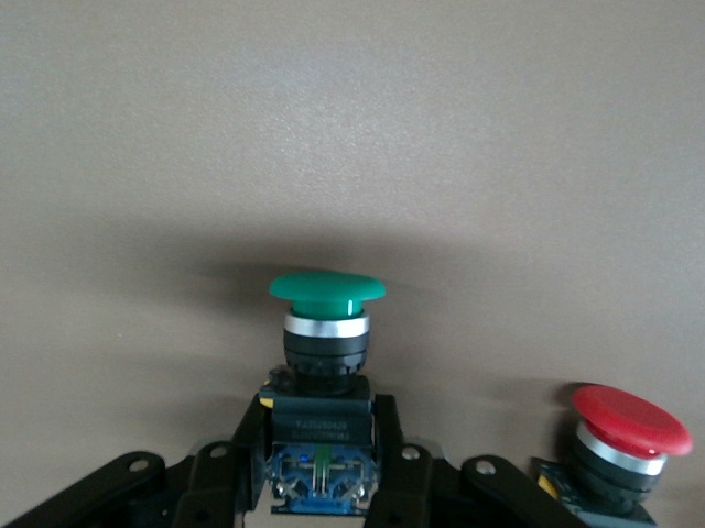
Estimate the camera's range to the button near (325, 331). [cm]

Close to 13.6 cm.

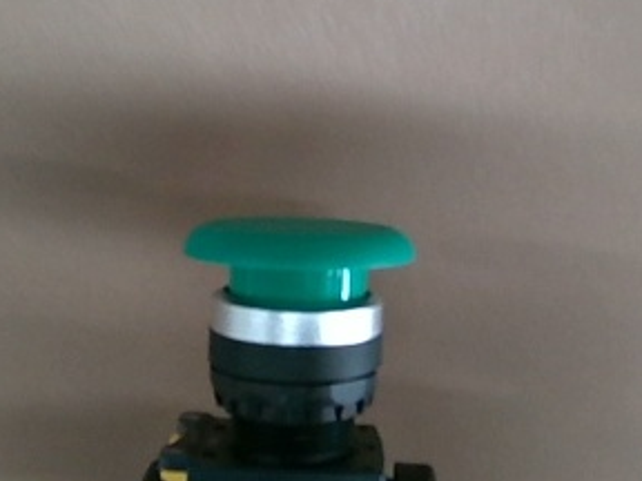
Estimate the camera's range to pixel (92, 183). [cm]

Close to 20.3 cm.

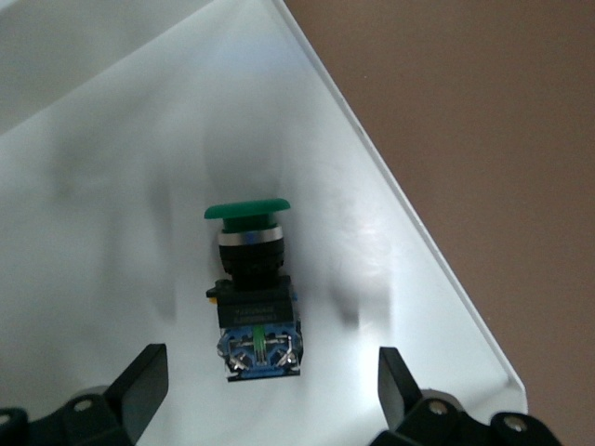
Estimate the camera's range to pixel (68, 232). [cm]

Close to 19.1 cm.

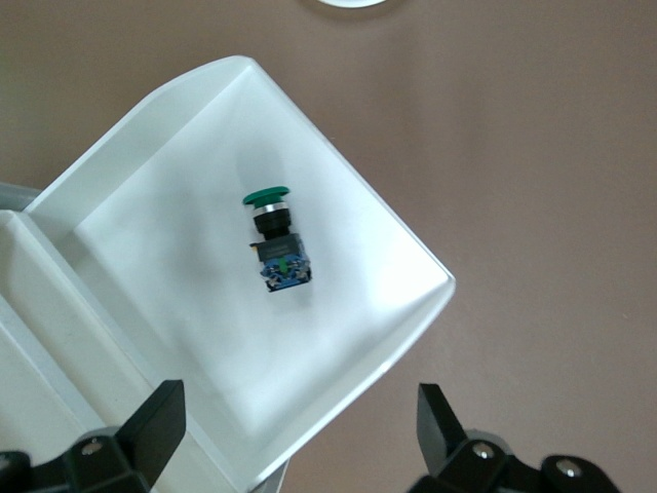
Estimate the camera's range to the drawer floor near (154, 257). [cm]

Close to 35.0 cm.

